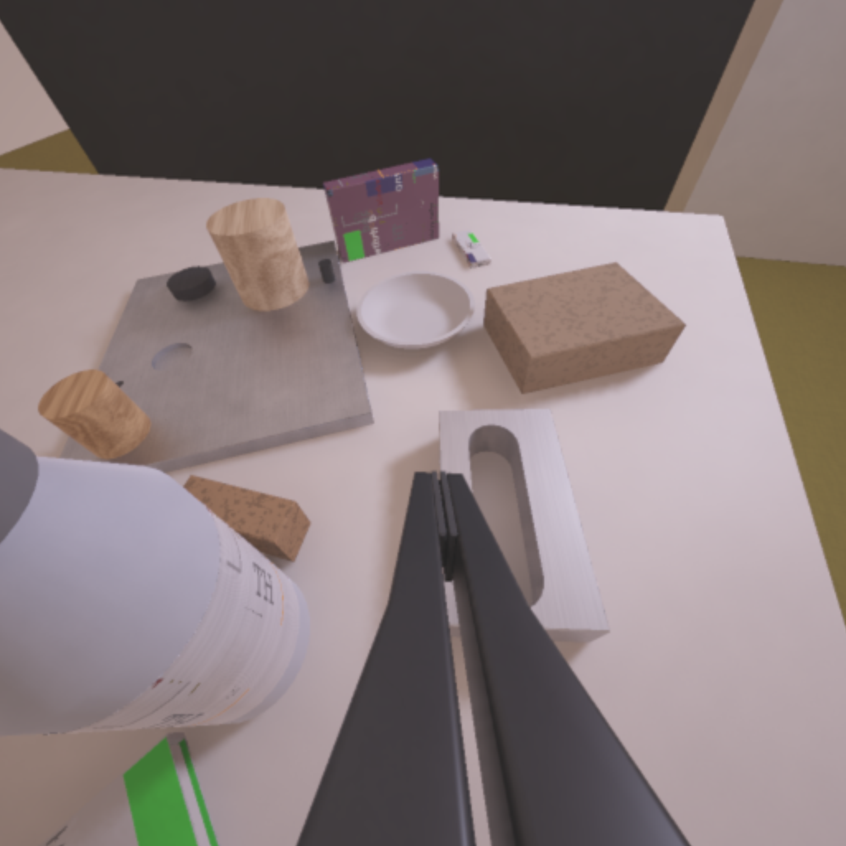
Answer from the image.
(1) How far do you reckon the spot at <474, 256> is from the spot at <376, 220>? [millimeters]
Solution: 85 mm
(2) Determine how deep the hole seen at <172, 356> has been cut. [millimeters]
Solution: 4 mm
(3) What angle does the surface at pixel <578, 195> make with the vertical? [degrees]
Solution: 0°
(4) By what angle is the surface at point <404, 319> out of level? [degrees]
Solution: 0°
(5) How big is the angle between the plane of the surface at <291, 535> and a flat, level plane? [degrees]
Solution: 90°
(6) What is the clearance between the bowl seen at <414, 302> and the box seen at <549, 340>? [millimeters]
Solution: 6 mm
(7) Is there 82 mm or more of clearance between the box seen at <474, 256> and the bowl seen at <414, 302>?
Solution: no
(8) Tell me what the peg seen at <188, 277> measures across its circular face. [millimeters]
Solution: 34 mm
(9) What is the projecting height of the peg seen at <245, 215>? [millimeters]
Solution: 58 mm
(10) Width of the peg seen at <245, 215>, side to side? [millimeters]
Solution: 52 mm
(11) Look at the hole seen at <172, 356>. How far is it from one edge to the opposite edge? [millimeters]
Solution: 27 mm
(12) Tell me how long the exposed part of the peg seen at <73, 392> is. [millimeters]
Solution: 37 mm
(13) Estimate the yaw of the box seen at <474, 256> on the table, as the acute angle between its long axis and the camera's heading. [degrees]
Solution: 10°
